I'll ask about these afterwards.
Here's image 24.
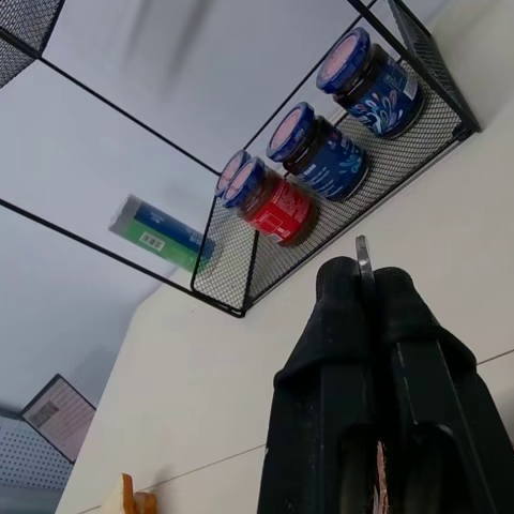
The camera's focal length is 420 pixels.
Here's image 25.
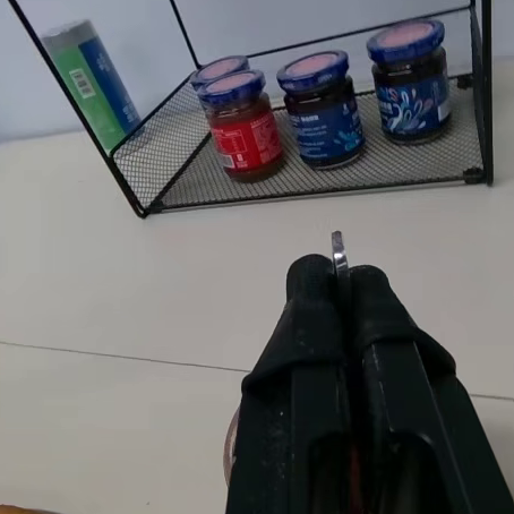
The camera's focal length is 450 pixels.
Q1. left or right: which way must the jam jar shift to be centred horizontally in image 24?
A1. Left

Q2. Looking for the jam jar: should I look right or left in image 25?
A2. Right

